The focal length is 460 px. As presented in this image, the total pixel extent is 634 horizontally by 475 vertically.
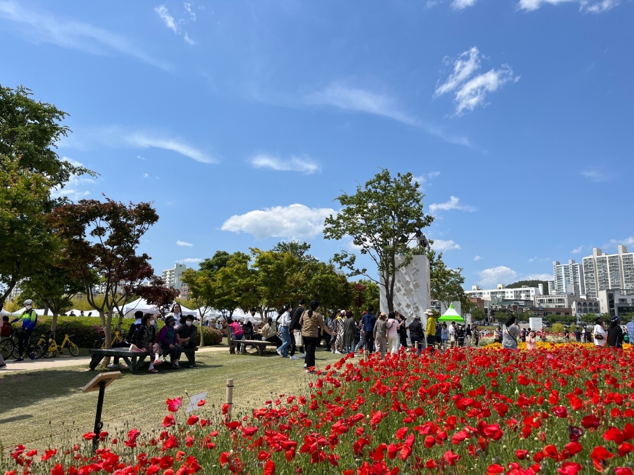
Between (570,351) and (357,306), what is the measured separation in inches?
1192

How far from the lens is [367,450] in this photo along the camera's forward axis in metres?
3.44

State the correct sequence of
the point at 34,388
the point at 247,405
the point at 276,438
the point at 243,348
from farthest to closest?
the point at 243,348
the point at 34,388
the point at 247,405
the point at 276,438

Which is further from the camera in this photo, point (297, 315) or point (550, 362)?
point (297, 315)

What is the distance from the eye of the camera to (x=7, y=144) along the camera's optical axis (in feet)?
67.5

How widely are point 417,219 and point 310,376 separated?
47.8ft

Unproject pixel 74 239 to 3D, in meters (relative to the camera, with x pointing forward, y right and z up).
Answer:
(11.25, -5.97, -0.05)

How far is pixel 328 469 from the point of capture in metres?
3.40

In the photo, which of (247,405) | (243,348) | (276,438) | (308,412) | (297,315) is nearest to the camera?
(276,438)

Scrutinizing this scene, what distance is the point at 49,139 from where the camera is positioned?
22.4 meters

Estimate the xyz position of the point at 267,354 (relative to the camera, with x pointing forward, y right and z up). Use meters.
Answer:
(15.02, -1.63, -3.84)

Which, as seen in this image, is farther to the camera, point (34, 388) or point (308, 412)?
point (34, 388)

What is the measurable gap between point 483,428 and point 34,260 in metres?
10.1

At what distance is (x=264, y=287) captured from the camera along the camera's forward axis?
21938 millimetres

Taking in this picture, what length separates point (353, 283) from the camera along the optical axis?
120 ft

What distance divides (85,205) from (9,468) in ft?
27.8

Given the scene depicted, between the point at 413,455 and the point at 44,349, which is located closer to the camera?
the point at 413,455

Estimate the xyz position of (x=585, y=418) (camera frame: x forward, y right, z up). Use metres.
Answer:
(2.43, 1.43, -0.96)

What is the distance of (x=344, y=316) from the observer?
16453mm

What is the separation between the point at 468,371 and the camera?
6402 millimetres

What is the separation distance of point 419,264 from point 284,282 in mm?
7142

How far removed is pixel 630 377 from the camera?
637 centimetres

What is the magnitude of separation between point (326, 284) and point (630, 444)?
26.7 metres
